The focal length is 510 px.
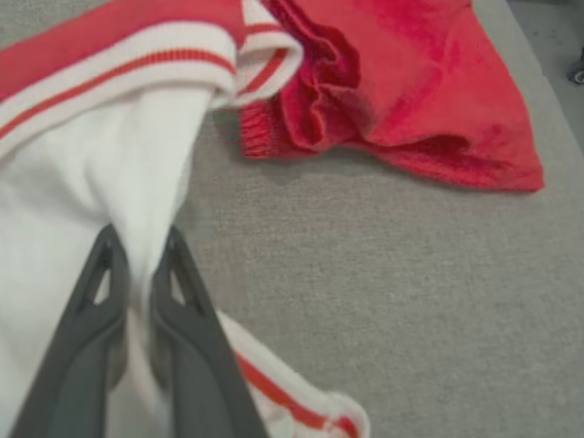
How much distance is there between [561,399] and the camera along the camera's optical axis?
0.251 metres

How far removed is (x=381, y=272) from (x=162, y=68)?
0.155 m

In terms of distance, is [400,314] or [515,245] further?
[515,245]

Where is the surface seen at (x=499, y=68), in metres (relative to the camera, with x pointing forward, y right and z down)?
(0.288, 0.100, -0.076)

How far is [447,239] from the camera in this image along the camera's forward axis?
0.261 m

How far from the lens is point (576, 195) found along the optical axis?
0.301 metres

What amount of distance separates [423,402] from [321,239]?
7.7cm

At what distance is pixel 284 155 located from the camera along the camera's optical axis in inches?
9.11

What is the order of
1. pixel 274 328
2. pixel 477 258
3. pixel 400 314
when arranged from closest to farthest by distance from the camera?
pixel 274 328 < pixel 400 314 < pixel 477 258

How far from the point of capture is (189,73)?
0.381 feet

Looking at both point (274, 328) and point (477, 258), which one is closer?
point (274, 328)

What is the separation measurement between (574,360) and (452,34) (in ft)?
0.541

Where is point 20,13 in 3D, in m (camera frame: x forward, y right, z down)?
(0.227, -0.134, -0.105)

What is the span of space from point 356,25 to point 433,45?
0.085 meters

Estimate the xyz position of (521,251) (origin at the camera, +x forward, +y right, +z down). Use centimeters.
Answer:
(27.4, 10.4, 1.5)

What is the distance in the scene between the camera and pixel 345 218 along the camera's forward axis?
245 millimetres

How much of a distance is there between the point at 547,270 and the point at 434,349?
0.075 metres

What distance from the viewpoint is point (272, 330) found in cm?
21.4

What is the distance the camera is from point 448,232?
26.3cm

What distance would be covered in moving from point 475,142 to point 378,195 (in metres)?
0.045

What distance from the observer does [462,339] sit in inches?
9.62

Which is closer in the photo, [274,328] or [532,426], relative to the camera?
[274,328]

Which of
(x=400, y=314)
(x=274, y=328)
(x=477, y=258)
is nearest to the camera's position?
(x=274, y=328)
